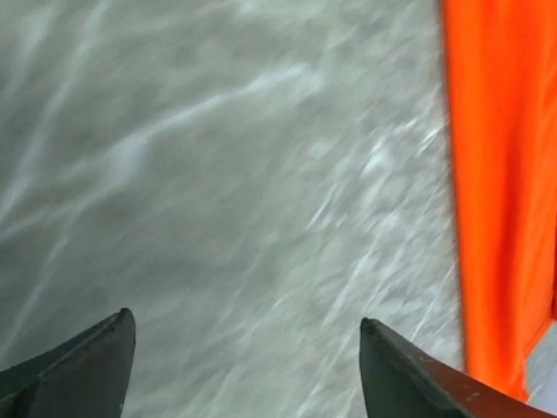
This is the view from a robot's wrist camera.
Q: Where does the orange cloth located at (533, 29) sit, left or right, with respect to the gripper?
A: right
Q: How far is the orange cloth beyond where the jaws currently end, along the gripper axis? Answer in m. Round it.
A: around 0.19 m
